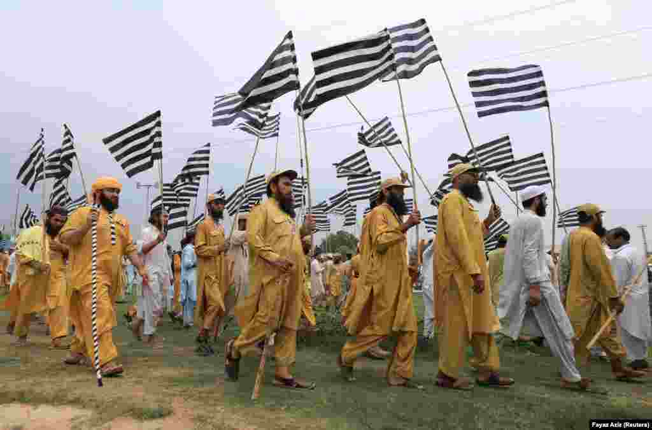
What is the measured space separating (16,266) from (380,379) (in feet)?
20.9

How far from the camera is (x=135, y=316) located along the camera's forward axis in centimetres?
901

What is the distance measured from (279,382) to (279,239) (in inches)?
51.2

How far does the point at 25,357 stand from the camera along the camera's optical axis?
6.80 metres

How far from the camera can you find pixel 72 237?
5828mm

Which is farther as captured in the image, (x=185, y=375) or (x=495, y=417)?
(x=185, y=375)

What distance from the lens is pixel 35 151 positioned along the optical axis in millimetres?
11609

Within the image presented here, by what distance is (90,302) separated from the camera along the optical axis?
566 centimetres

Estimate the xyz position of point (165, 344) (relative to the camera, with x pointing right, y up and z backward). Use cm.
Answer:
(-233, -189, -818)

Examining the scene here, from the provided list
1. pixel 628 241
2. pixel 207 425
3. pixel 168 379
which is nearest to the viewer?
pixel 207 425

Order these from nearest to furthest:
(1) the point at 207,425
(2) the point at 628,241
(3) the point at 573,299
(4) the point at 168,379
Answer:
(1) the point at 207,425 → (4) the point at 168,379 → (3) the point at 573,299 → (2) the point at 628,241

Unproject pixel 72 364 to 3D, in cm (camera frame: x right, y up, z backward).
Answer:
(-277, -163, -615)

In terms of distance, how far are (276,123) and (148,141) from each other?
4.04 m

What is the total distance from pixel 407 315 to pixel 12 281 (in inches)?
330

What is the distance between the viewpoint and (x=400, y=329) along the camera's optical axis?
5.32m

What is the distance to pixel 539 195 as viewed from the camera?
5.84 meters

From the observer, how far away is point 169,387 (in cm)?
484

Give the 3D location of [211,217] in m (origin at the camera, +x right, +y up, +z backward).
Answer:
(-1.76, -0.04, -8.61)

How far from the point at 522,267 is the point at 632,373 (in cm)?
193

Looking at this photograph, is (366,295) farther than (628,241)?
No

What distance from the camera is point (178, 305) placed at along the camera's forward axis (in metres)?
13.0

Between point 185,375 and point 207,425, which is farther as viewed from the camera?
point 185,375

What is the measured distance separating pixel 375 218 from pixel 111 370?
2.93 m
